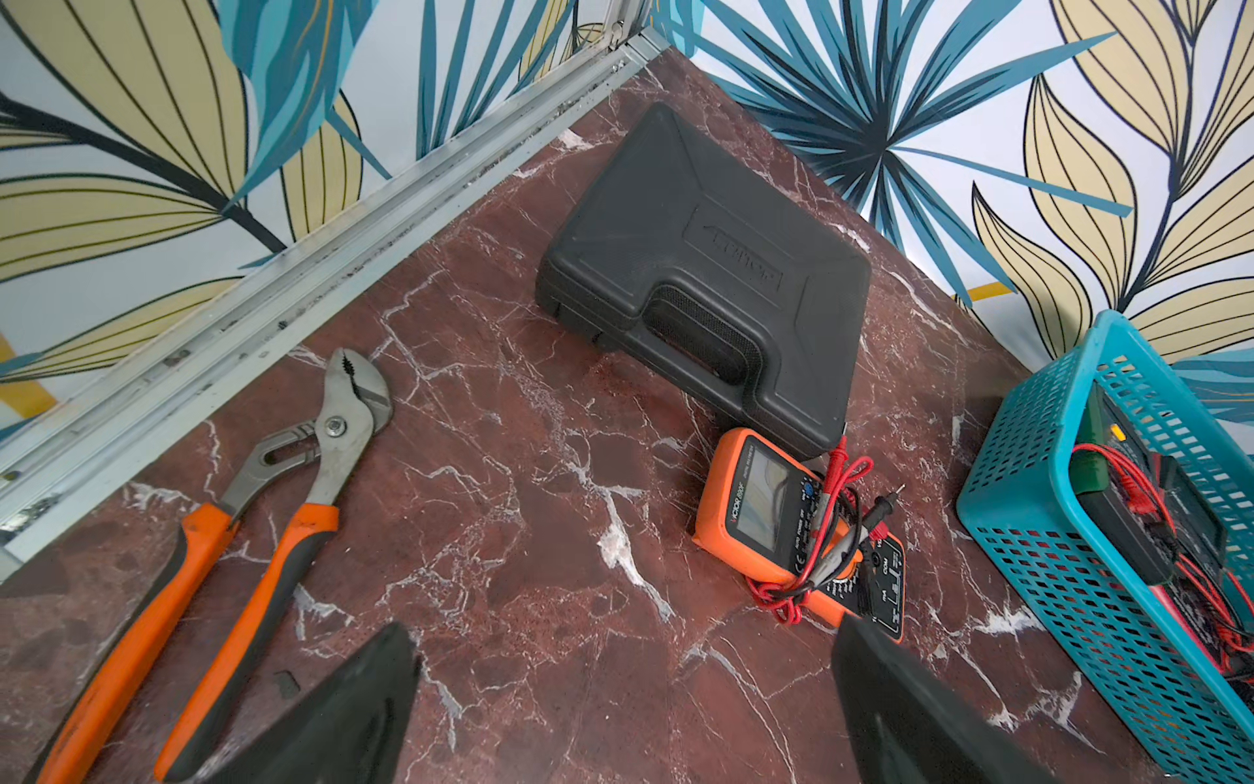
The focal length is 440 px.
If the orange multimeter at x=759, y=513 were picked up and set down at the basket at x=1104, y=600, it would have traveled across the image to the right.
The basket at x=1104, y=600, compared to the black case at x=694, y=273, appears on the right side in the image.
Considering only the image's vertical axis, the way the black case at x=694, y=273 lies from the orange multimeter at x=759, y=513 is up.
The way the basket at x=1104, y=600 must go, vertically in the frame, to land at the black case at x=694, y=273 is up.
